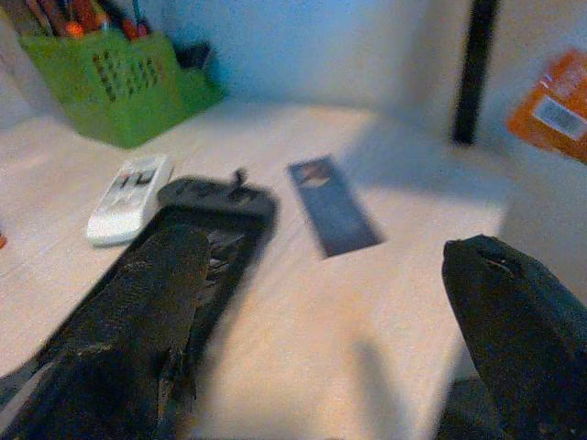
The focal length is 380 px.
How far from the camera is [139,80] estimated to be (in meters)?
0.451

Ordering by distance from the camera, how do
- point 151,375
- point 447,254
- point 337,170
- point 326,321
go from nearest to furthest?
point 151,375 → point 447,254 → point 326,321 → point 337,170

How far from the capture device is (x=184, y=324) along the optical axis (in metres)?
0.080

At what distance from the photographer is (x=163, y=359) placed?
0.070m

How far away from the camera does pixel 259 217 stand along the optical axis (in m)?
0.291

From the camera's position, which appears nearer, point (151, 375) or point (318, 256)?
point (151, 375)

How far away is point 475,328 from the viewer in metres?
0.084

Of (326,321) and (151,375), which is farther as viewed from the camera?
(326,321)

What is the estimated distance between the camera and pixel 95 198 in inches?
14.83

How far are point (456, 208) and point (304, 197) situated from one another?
0.416 ft

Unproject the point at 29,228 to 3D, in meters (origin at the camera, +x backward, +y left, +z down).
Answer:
(-0.352, 0.254, 0.008)

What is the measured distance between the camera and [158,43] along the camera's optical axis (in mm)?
461

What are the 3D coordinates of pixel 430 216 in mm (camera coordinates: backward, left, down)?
(-289, -105, -2)

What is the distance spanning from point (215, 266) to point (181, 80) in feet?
1.117

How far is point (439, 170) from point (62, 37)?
0.437 meters

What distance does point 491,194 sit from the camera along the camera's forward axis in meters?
0.308

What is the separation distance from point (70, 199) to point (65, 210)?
0.022 metres

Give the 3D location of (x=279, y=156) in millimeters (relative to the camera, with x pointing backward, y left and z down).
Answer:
(-403, 18, -69)

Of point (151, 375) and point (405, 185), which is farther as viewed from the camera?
point (405, 185)

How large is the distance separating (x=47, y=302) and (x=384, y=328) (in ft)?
0.773

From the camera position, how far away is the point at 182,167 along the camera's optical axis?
0.405 m

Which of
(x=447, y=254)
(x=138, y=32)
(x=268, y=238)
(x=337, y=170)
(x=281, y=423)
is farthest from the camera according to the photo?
(x=138, y=32)

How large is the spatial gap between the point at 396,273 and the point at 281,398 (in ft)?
0.355
